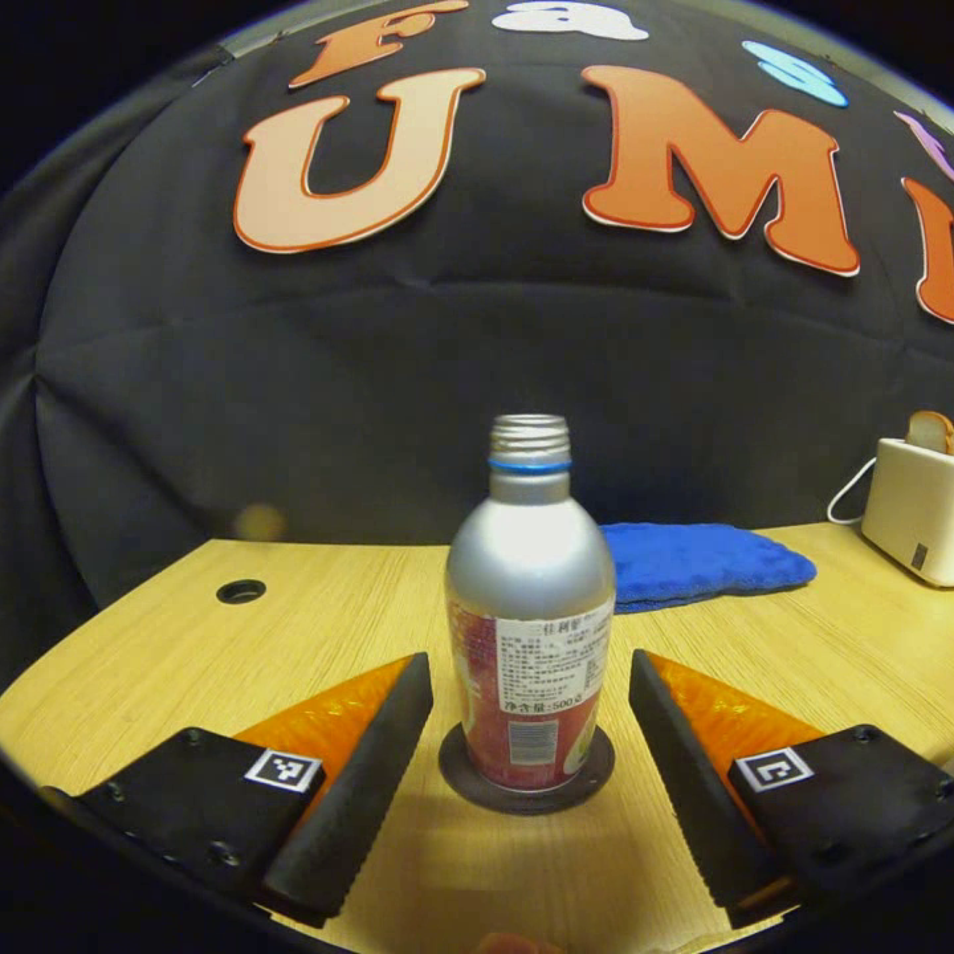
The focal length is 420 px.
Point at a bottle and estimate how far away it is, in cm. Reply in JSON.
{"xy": [530, 574], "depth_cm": 10.6}
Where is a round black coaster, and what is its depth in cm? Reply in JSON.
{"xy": [518, 803], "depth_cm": 12.3}
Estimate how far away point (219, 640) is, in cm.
23.5
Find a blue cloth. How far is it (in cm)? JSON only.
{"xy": [684, 561], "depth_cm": 31.7}
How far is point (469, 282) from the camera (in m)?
0.323
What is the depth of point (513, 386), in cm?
36.2
